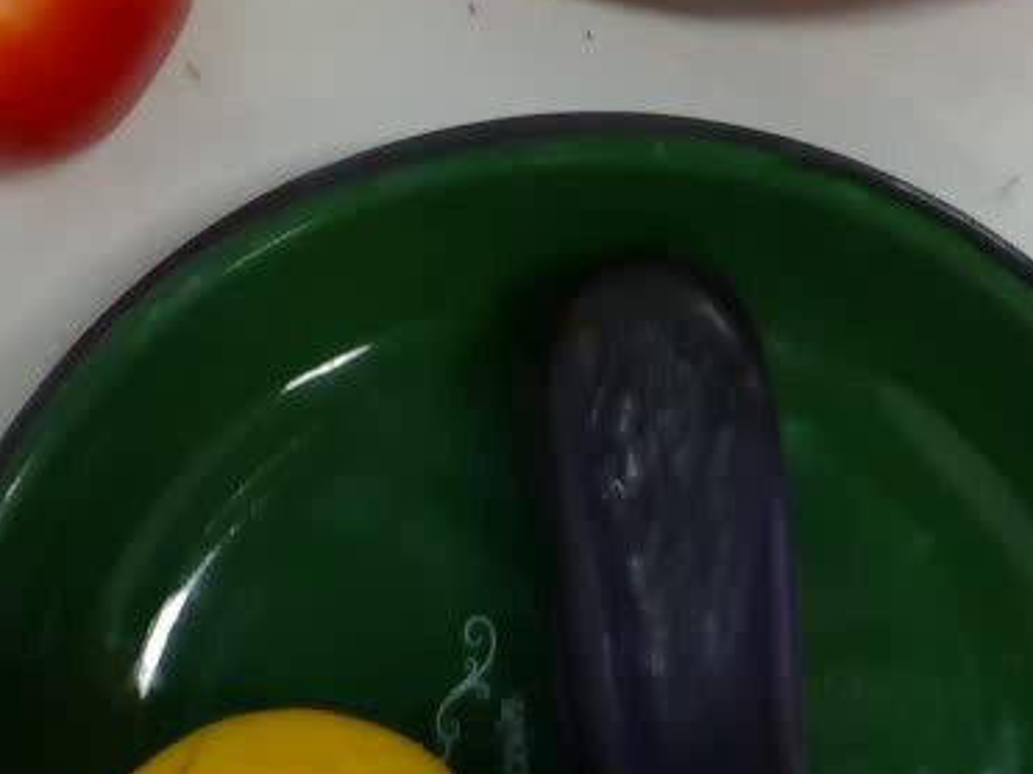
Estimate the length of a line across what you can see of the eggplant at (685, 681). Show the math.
True size ≈ 3.5 cm
Endpoints: (566, 693), (799, 670)
Size in pixels = √((799 − 566)² + (693 − 670)²) = 234 px
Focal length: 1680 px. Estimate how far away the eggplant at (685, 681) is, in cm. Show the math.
Depth = focal length × true size ÷ size in pixels = 1680 × 3.5 ÷ 234 = 25.1 cm
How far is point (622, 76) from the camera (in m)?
0.293
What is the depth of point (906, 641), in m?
0.290
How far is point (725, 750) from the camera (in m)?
0.251
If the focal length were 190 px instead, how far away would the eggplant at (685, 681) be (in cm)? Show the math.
Depth = focal length × true size ÷ size in pixels = 190 × 3.5 ÷ 234 = 2.8 cm
